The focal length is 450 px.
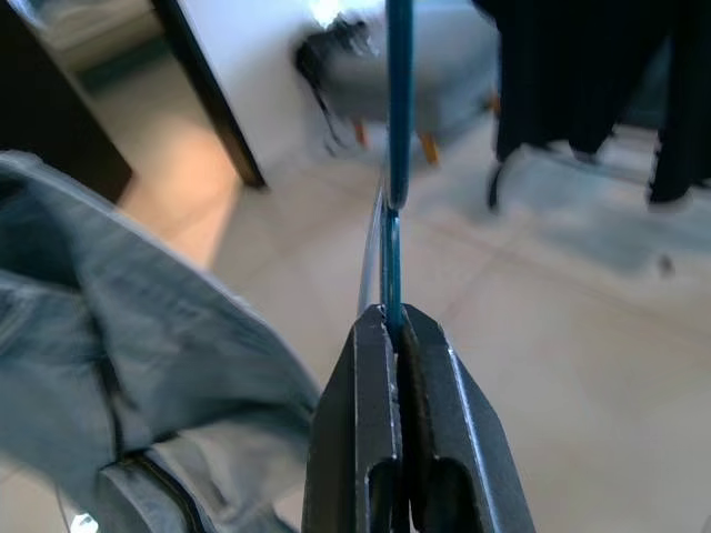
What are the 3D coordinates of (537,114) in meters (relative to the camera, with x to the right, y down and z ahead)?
(0.368, -0.293, 0.914)

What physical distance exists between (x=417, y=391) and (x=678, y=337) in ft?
3.178

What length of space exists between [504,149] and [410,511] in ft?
3.246

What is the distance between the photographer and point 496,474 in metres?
0.068

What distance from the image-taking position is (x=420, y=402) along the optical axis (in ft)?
0.230

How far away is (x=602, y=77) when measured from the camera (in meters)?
0.864

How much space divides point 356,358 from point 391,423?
1.5cm

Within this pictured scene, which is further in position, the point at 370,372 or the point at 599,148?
the point at 599,148

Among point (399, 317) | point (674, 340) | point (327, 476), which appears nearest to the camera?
point (327, 476)

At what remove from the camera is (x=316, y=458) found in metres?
0.068

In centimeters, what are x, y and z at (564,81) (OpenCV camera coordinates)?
(41.1, -34.9, 88.4)

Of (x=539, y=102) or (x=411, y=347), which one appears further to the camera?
(x=539, y=102)

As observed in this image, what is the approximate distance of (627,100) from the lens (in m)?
0.889

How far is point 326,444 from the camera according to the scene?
0.067 m

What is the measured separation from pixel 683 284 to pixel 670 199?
196mm

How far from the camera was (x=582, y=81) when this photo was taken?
87.7cm

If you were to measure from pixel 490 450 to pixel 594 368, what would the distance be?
88.9 centimetres

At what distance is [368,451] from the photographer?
6.2 cm

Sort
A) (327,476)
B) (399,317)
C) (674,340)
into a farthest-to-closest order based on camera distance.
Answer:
(674,340) > (399,317) > (327,476)

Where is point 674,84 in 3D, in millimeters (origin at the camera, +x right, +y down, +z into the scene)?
(538, -294, 761)

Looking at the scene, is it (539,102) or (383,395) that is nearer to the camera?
(383,395)

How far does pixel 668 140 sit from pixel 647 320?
0.333 meters

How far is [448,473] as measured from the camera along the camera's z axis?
0.208ft
